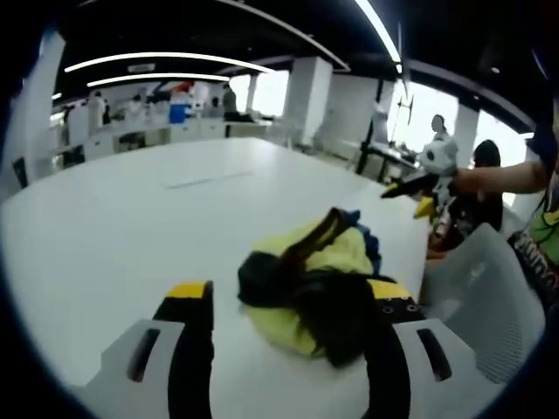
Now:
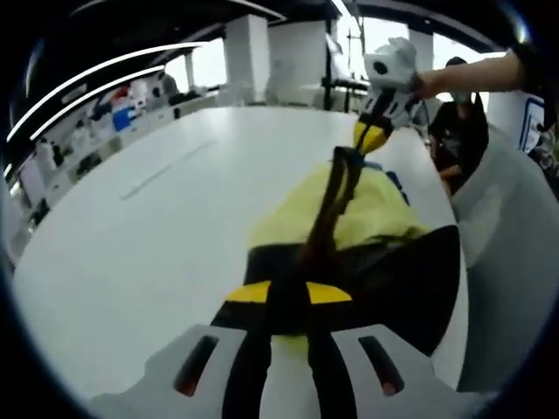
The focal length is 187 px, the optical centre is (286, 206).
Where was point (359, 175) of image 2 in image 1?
[344, 230]
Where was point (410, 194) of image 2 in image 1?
[389, 258]
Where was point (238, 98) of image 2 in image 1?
[288, 135]
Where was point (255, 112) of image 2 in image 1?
[297, 158]
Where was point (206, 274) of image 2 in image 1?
[218, 260]
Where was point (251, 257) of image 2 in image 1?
[251, 257]
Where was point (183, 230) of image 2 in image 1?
[211, 229]
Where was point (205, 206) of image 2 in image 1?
[232, 219]
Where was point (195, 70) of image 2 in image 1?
[256, 94]
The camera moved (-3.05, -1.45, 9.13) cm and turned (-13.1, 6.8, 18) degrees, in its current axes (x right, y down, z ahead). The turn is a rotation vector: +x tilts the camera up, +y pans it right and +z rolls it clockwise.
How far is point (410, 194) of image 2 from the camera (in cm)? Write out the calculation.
Same point in image 1: (389, 258)
Lens distortion: too large to triangulate
Depth by eye: about 25.9 cm
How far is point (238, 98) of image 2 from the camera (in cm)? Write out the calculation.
Same point in image 1: (288, 135)
Lens distortion: too large to triangulate
Depth by eye: about 230.5 cm
